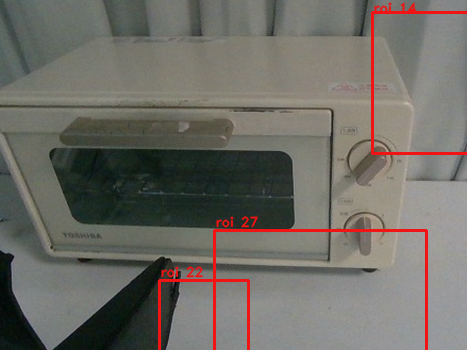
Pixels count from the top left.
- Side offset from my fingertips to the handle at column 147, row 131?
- 122 millimetres to the left, approximately.
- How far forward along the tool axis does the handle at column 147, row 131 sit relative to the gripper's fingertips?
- 222 millimetres along the approach axis.
